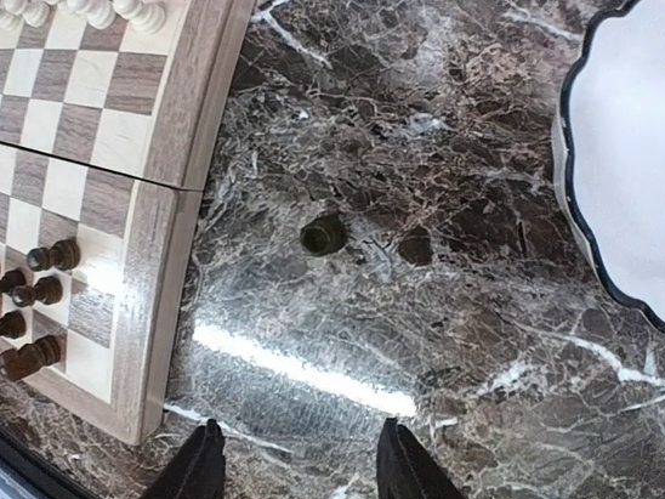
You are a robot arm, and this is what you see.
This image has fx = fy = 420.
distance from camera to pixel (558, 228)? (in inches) around 6.8 in
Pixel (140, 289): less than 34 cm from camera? yes
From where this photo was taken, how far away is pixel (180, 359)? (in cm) around 20.8 cm
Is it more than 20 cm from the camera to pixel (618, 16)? no
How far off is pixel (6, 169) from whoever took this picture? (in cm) around 18.8 cm
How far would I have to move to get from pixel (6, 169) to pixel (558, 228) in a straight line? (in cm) around 29.6 cm
